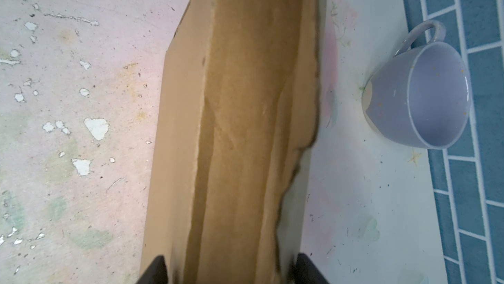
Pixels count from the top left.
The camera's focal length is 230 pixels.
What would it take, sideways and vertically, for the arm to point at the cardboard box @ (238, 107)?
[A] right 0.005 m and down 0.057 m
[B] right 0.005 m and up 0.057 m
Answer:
B
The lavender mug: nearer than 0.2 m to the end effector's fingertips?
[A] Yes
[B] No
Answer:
B
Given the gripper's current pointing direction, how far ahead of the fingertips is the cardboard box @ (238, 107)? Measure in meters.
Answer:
0.018 m
